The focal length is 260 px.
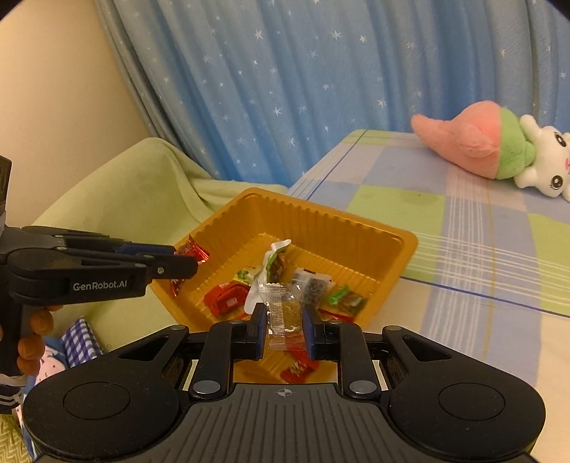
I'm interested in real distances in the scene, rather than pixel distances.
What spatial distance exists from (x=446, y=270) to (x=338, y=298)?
13.7cm

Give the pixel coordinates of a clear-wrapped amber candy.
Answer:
(285, 310)

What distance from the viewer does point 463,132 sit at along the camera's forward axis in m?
0.319

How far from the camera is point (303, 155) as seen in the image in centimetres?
86.5

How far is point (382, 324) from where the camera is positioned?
10.03 inches

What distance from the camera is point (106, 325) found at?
0.846 m

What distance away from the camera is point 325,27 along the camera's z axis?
502 millimetres

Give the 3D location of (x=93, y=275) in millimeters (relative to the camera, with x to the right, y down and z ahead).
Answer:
(-98, 15, 110)

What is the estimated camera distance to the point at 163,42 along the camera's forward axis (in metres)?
0.767

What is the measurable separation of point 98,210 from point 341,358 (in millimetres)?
1104

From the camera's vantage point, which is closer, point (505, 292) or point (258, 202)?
point (505, 292)

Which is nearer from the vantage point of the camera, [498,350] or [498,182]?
[498,350]

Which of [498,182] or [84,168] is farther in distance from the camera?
[84,168]

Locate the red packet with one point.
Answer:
(192, 249)

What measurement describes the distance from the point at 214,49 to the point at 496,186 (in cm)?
94.0

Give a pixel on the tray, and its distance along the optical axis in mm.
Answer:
[321, 221], 321 mm

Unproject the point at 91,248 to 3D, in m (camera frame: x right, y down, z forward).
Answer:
(-0.156, 0.001, 0.175)

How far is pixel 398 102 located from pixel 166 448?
733mm

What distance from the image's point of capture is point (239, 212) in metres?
0.396

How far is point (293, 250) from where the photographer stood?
1.218 feet
